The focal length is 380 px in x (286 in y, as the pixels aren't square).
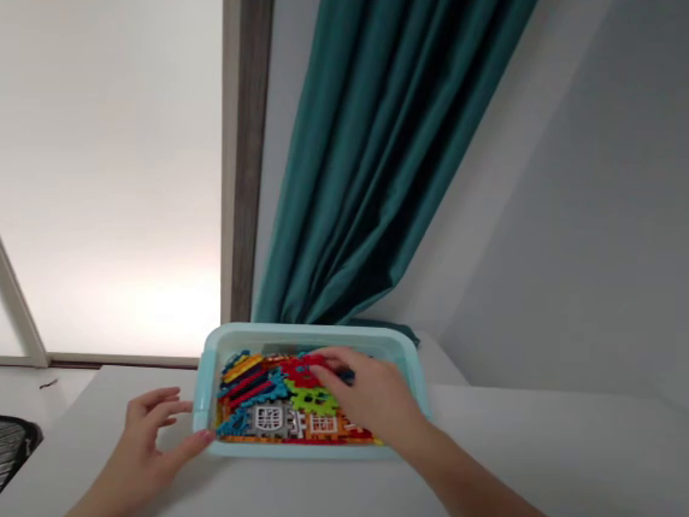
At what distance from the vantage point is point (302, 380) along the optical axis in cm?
39.5

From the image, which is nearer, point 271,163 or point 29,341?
point 271,163

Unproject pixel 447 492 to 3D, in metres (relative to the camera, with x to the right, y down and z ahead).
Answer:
(0.081, 0.240, 0.279)

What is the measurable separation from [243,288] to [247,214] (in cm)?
31.0

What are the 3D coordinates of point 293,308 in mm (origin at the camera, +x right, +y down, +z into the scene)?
(-146, 188, 1044)

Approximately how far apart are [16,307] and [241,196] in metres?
1.03

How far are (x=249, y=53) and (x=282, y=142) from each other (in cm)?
22.5

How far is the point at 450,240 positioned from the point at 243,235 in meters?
0.62

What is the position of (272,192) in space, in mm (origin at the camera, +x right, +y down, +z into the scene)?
(-193, -227, 1011)

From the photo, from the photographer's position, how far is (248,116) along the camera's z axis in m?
0.91

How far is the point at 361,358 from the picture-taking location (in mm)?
351

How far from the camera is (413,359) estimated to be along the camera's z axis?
1.401 feet

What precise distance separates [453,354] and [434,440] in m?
1.07

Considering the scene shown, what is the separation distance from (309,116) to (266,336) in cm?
61.7

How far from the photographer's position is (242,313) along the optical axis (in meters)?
1.19

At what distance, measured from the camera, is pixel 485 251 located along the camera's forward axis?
1190 mm

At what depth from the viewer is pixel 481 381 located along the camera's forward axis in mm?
1226

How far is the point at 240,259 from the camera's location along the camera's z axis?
1085 mm

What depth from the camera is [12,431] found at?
514 millimetres
